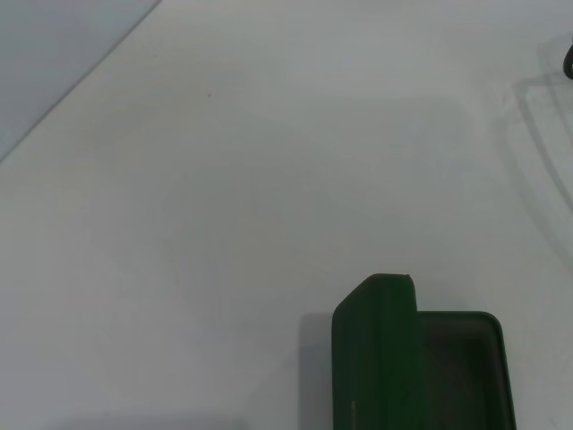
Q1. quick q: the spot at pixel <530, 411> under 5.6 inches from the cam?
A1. No.

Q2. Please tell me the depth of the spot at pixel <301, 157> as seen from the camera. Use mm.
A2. 323 millimeters.

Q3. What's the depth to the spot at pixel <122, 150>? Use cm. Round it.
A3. 33 centimeters.

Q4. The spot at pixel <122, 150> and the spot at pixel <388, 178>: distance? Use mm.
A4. 161 millimeters.

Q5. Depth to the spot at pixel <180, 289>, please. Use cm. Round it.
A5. 30 centimeters.

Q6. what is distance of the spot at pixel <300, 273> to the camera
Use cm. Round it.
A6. 29 centimeters.

